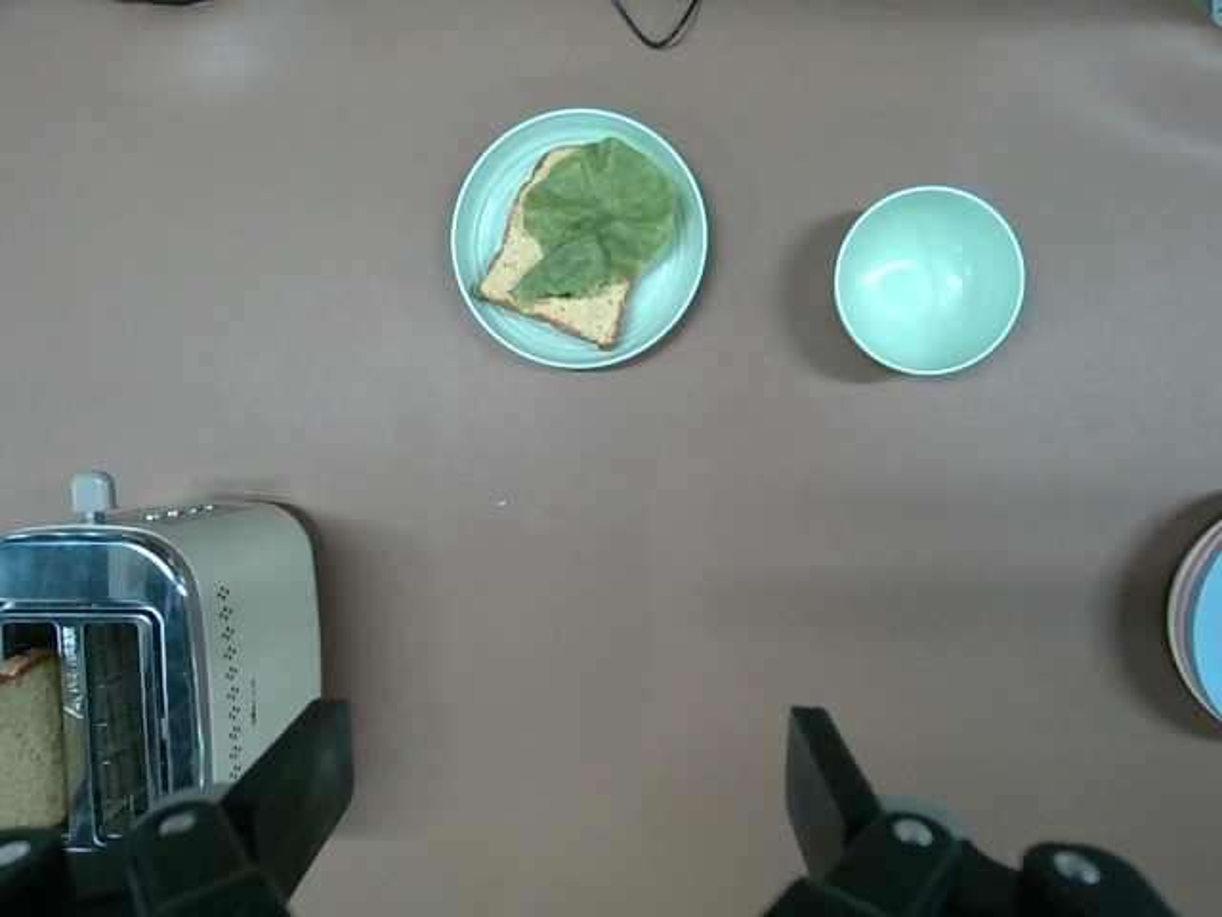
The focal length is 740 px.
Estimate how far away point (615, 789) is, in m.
0.61
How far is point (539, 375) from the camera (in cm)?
60.2
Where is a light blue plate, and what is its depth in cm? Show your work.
Position in the image: (663, 291)
Opposite edges: (579, 109), (579, 367)
Size in pixels = 367 - 109 = 258 px
Real size ≈ 20.1 cm
Depth = focal length × real size / size in pixels = 740 × 20.1 / 258 = 57.7 cm
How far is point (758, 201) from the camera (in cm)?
58.5
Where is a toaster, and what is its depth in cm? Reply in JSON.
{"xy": [176, 612], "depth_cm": 44.6}
